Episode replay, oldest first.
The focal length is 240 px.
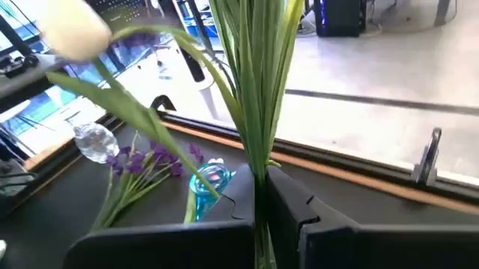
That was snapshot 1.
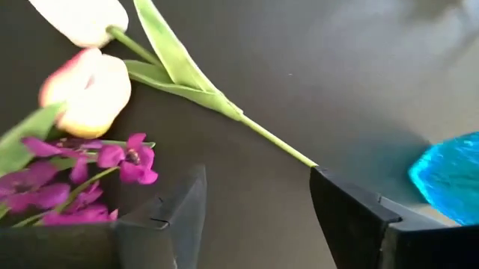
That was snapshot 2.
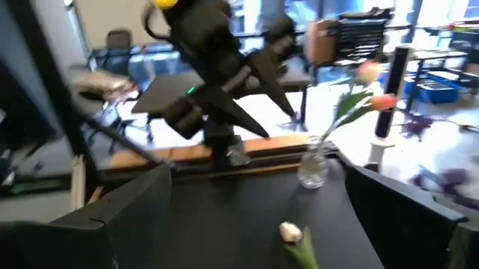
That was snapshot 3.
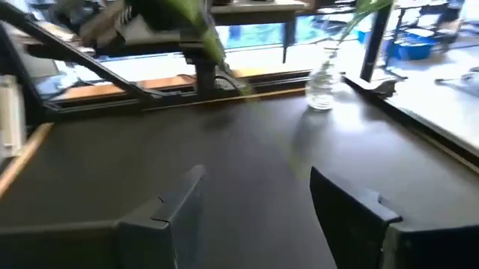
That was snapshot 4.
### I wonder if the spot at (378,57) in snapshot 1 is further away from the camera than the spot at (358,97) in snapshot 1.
Yes.

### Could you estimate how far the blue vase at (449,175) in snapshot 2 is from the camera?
0.17 m.

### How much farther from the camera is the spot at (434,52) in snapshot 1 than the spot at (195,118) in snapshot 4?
1.63 m.

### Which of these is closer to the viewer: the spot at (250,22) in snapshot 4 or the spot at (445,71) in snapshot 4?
The spot at (250,22) in snapshot 4.

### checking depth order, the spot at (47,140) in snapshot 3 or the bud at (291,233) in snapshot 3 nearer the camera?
The bud at (291,233) in snapshot 3.

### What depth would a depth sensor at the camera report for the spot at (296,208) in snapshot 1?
0.07 m.

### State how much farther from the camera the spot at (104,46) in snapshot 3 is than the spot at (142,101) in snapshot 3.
1.71 m.

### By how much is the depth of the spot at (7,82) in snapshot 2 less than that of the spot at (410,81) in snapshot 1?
1.79 m.

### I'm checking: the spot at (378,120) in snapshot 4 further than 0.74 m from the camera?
No.

